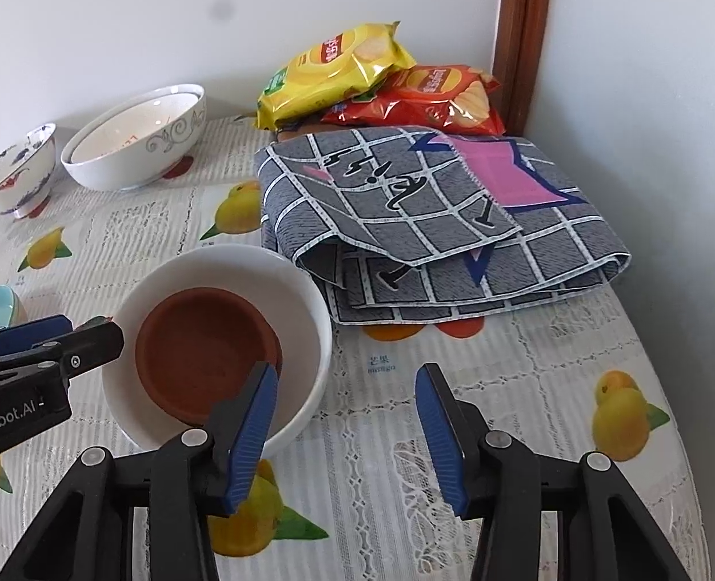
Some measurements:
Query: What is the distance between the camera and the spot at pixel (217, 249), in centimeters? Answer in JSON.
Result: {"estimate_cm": 19.2}
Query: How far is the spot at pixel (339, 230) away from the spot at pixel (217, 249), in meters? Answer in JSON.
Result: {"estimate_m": 0.073}
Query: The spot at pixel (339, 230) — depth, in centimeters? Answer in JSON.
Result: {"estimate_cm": 17.9}
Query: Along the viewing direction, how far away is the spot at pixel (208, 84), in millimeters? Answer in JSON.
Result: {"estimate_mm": 413}
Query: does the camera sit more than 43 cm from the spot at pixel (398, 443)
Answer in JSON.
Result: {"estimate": false}
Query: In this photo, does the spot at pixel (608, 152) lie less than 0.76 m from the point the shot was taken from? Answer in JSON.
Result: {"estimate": true}
